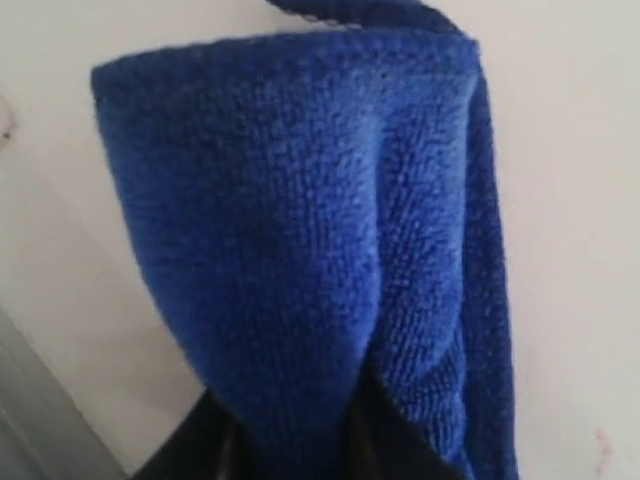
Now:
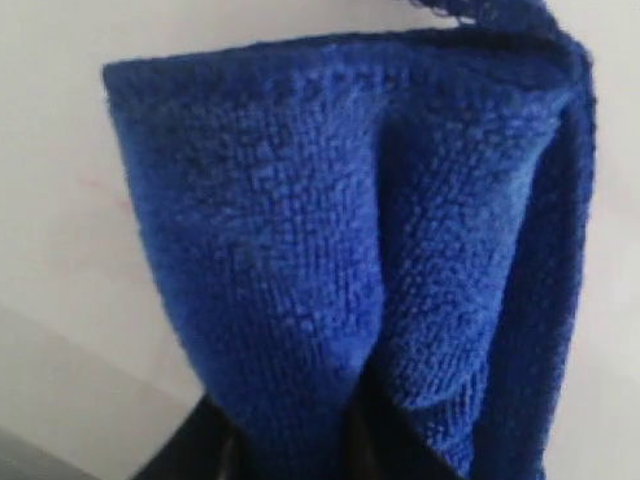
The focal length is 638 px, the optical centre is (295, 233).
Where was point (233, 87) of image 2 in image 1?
moved
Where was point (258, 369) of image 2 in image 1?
moved
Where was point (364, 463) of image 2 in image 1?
on the gripper
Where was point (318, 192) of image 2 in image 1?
moved
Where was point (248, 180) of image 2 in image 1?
moved
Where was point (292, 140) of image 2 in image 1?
moved
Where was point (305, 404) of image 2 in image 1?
moved
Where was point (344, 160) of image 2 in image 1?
moved
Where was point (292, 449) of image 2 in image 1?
moved
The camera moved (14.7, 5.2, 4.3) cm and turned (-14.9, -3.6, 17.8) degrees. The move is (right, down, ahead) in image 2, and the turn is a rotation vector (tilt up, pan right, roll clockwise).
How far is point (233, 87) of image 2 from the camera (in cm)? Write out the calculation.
Match in image 1: it moved, so can't triangulate
Estimated depth ≈ 8.3 cm
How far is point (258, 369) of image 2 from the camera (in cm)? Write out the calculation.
Match in image 1: it moved, so can't triangulate
Estimated depth ≈ 9.2 cm
